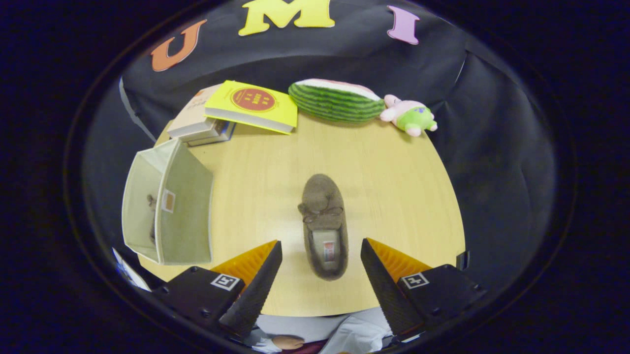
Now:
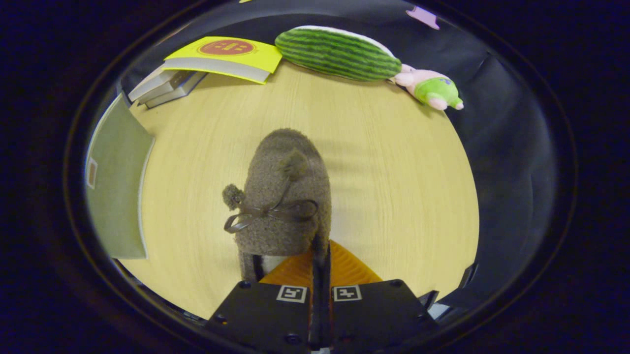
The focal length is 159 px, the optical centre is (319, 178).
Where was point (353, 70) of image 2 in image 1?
[349, 119]
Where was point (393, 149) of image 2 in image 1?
[380, 173]
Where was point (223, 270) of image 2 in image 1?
[284, 255]
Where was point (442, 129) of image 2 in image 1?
[420, 151]
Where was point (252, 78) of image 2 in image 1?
[281, 131]
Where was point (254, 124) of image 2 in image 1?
[293, 167]
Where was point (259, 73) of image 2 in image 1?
[286, 127]
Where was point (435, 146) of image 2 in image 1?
[414, 165]
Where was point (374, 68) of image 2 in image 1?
[363, 115]
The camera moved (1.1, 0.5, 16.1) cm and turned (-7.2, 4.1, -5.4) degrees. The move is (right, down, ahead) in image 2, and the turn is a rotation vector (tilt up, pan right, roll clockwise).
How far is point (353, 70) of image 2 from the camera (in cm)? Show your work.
Same point in image 1: (349, 119)
Lens distortion: too large to triangulate
Estimated depth ~ 23.9 cm
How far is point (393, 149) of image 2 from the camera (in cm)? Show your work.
Same point in image 1: (380, 173)
Lens distortion: too large to triangulate
Estimated depth ~ 23.4 cm
